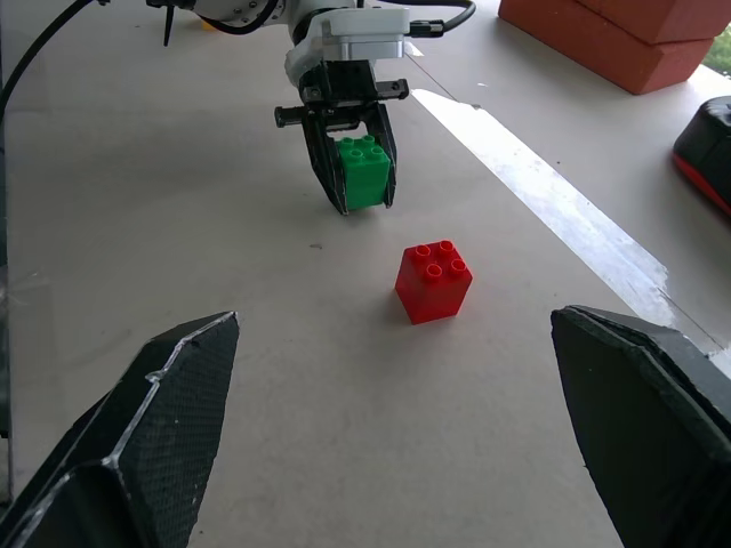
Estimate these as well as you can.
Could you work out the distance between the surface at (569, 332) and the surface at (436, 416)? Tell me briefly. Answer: Straight line: 151 mm.
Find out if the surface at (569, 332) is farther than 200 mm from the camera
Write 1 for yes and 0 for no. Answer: 0
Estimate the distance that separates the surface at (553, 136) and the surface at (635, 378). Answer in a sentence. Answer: The distance is about 397 mm.
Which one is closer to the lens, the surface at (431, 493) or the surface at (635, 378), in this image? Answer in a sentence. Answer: The surface at (635, 378) is closer.
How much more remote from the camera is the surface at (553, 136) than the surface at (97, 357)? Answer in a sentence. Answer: Depth difference is 179 mm.
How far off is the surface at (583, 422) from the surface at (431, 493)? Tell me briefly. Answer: Somewhere around 140 mm.
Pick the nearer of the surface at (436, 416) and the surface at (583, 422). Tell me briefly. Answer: the surface at (583, 422)
